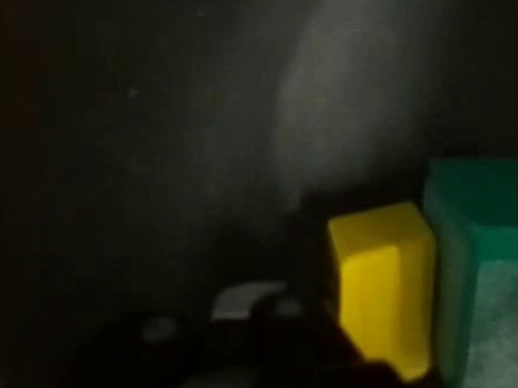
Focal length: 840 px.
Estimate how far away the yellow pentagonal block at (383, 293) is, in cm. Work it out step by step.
Physical size ~ 1.9 cm
Endpoints: (337, 299), (433, 288)
Size in pixels = sqrt((433 - 337)**2 + (299 - 288)**2) = 97 px
Depth = focal length * physical size / size in pixels = 840 * 1.9 / 97 = 16.5 cm
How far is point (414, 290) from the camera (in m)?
0.157
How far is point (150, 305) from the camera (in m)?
0.161
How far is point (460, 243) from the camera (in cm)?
14.4
